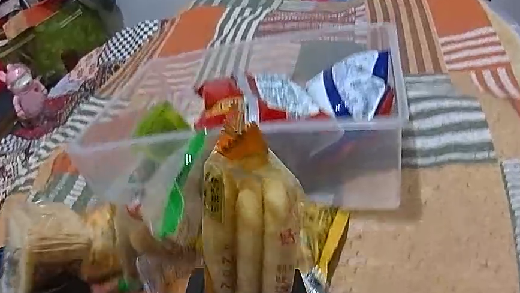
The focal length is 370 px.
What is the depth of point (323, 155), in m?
0.214
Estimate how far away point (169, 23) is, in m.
0.780
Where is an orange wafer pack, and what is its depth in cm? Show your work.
Position in the image: (249, 250)
Endpoints: (205, 270), (294, 274)
Span in the image = √((294 - 205)² + (274 - 270)²) = 89 px
True span ≈ 2.2 cm
Depth = focal length × true span / span in the image = 370 × 2.2 / 89 = 9.1 cm
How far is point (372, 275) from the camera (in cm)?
20.0
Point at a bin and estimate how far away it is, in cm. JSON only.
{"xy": [372, 167], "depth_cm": 21.1}
